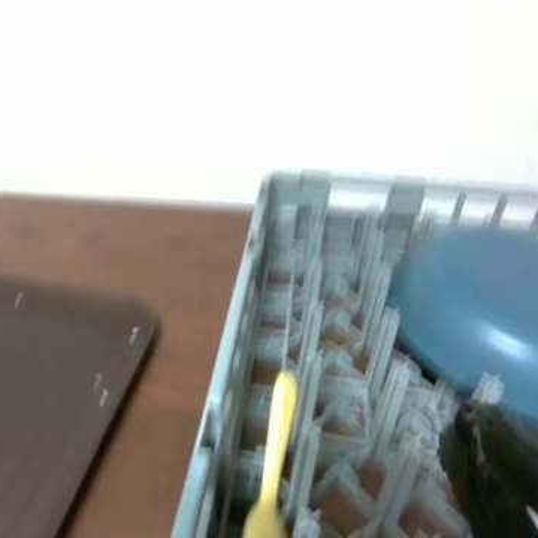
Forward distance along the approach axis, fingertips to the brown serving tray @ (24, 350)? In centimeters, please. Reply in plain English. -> Along where the gripper points, the separation between its tips and the brown serving tray @ (24, 350) is 29.4 centimeters.
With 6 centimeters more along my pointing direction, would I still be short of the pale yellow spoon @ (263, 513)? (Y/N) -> Y
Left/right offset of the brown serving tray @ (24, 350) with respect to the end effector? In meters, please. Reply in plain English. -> Lining my fingers up with the brown serving tray @ (24, 350) takes a sideways move of 0.162 meters left.
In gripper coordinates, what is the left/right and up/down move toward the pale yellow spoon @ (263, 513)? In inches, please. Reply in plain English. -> The alignment correction needed for the pale yellow spoon @ (263, 513) in the gripper's own frame is 1.4 inches right and 7.1 inches down.
